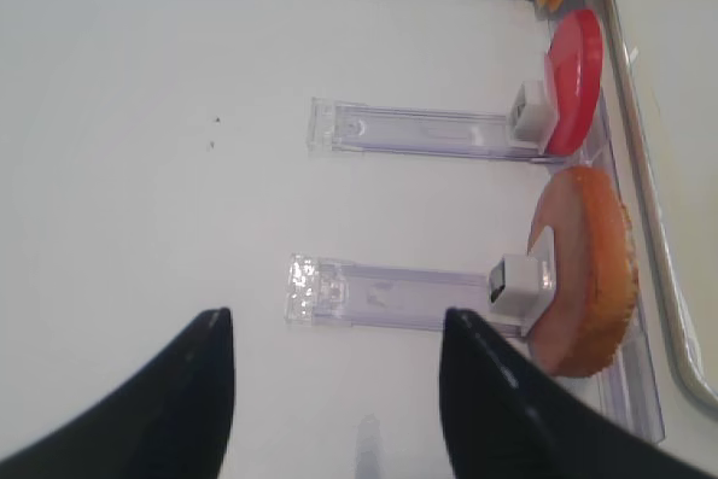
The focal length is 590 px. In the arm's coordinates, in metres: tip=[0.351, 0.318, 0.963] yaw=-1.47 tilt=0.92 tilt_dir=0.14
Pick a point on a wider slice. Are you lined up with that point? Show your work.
Wider slice: at (575, 339)
Spot straight below the gripper: (352, 462)
Offset right in the picture ≈ 0.093 m
Offset up in the picture ≈ 0.036 m
Picture right, in the arm's axes = (cos(yaw), sin(yaw)) = (cos(-1.47), sin(-1.47)) = (0.101, -0.995)
Picture up, in the arm's axes = (-sin(yaw), cos(yaw)) = (0.995, 0.101)
Move = offset right * picture right + offset up * picture up = 0.093 * (0.101, -0.995) + 0.036 * (0.995, 0.101) = (0.045, -0.089) m
Goal = tip + move = (0.351, 0.318) + (0.045, -0.089) = (0.396, 0.229) m
Distance to move = sqrt(0.045^2 + (-0.089)^2) = 0.100 m
Lined up (within 0.02 m)? 0.100 >= 0.02, so no
